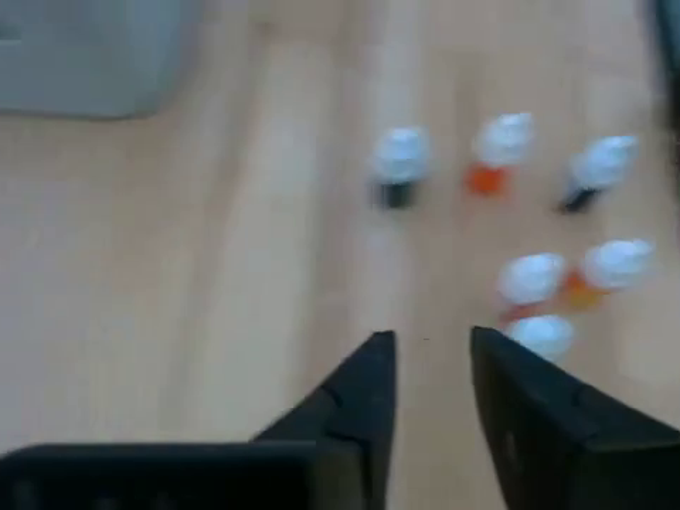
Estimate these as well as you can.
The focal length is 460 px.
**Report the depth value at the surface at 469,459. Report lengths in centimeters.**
17.4 centimeters

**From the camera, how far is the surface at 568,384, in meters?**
0.071 meters

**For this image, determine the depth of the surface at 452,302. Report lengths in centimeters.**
19.8 centimeters

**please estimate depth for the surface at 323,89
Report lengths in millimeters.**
242 millimeters

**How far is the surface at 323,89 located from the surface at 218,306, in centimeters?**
12.4 centimeters

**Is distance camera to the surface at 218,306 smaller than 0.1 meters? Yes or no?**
No

